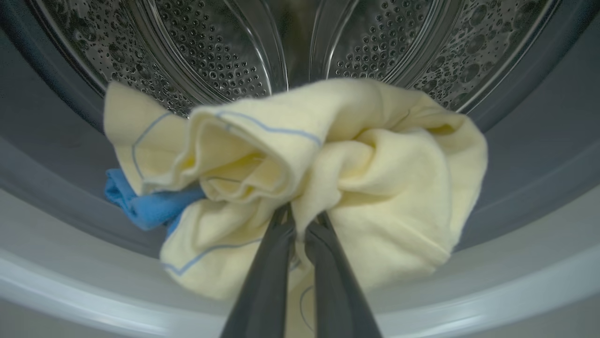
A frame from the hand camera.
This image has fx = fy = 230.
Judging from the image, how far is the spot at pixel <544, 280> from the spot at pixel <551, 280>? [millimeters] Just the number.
3
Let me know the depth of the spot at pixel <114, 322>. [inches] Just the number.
5.2
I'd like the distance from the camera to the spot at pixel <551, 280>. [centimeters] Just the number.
12.8
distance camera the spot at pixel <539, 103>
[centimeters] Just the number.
11.0
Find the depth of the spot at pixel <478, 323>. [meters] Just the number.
0.144
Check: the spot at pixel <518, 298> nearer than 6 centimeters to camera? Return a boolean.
false
